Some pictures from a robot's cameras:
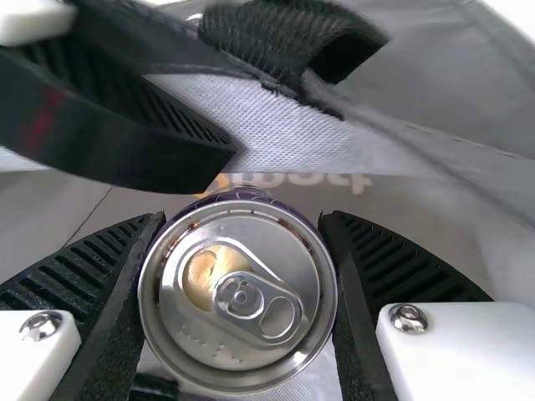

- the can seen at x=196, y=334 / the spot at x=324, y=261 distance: 4.2 cm.
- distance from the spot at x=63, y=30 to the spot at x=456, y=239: 30.8 cm.
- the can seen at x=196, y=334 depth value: 9.2 cm.
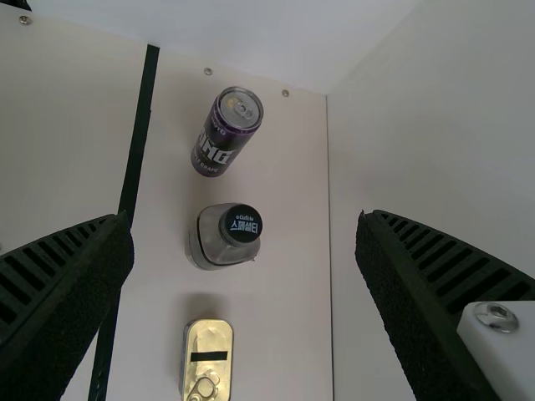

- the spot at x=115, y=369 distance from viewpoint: 37.9 cm.
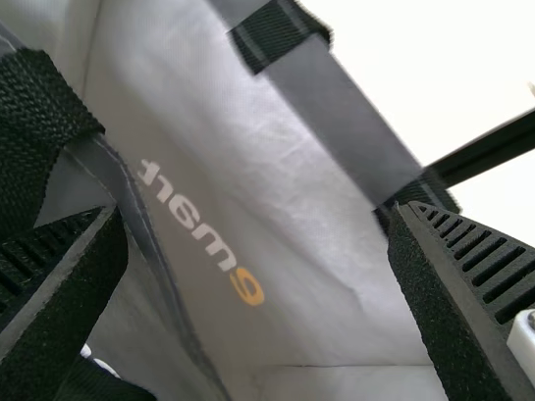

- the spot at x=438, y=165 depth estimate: 52.0 cm.
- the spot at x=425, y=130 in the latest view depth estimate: 51.8 cm.
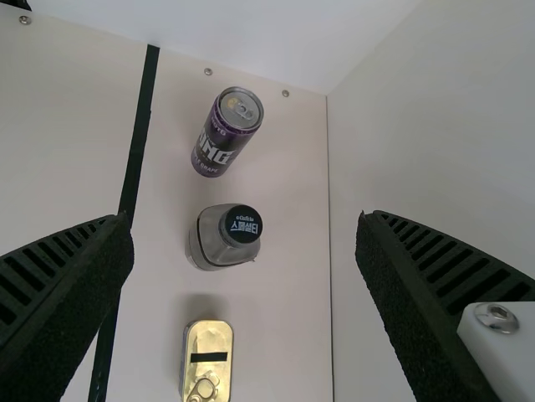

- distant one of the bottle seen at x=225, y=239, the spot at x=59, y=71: The spot at x=59, y=71.
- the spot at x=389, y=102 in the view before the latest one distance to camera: 54.1 cm.
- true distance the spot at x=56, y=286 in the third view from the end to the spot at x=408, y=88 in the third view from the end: 44.9 cm.
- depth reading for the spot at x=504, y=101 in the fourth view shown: 30.5 cm.
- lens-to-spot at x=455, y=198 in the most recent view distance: 33.9 cm.
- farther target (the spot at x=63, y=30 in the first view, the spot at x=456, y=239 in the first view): The spot at x=456, y=239 in the first view.
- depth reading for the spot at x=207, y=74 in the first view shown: 10.7 cm.
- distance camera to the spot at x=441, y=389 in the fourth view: 6.1 cm.
